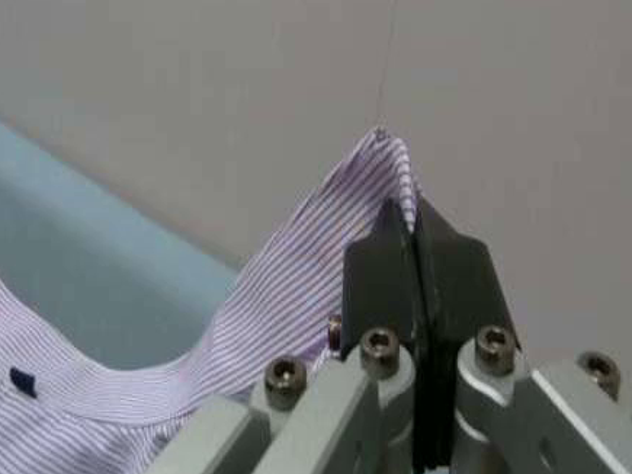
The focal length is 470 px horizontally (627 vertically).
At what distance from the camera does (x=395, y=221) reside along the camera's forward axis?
0.412ft

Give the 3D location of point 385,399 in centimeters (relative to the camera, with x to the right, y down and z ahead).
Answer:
(1.3, 2.2, 8.6)

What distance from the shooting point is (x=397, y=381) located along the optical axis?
8.8 centimetres

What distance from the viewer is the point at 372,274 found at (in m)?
0.111

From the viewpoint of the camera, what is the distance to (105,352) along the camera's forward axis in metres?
0.894

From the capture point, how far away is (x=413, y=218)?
0.127 metres

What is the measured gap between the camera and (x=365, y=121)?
0.619 meters

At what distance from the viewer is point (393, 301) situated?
4.08 inches

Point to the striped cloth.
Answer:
(73, 419)

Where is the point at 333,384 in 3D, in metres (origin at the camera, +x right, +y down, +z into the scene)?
(0.003, 0.019, 0.080)

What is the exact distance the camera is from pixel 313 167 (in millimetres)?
672
